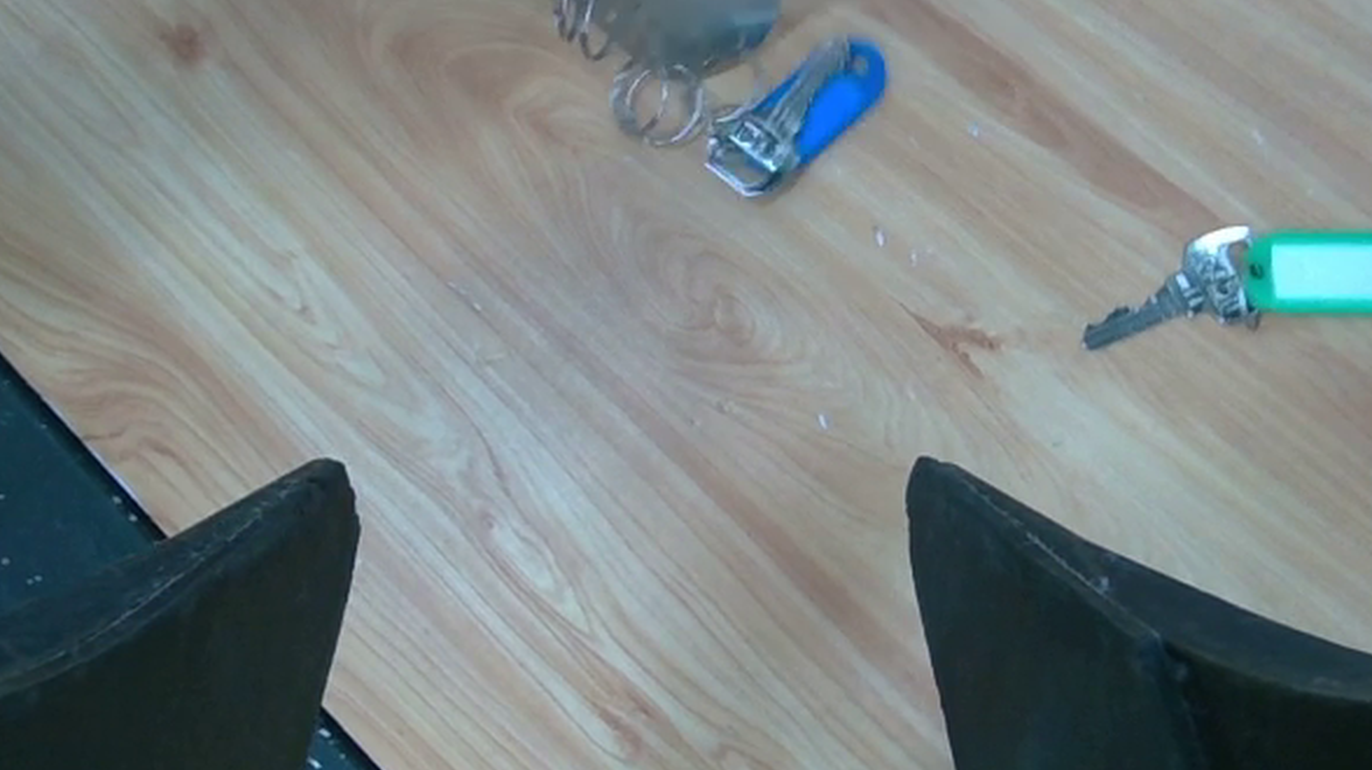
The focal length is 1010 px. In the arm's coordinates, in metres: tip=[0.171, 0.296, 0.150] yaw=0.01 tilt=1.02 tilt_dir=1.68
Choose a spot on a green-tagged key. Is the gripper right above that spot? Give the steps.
Green-tagged key: at (1319, 274)
Spot straight below the gripper: (691, 494)
Gap right in the picture: about 0.166 m
Gap up in the picture: about 0.055 m
Picture right, in the arm's axes = (cos(yaw), sin(yaw)) = (cos(0.01), sin(0.01)) = (1.000, 0.010)
Picture up, in the arm's axes = (-sin(yaw), cos(yaw)) = (-0.010, 1.000)
Move = gap right * picture right + gap up * picture up = 0.166 * (1.000, 0.010) + 0.055 * (-0.010, 1.000) = (0.165, 0.057) m
Target = tip + move = (0.171, 0.296) + (0.165, 0.057) = (0.336, 0.353) m
Length of the move = sqrt(0.165^2 + 0.057^2) = 0.175 m
Lined up (within 0.02 m)? 0.175 >= 0.02, so no
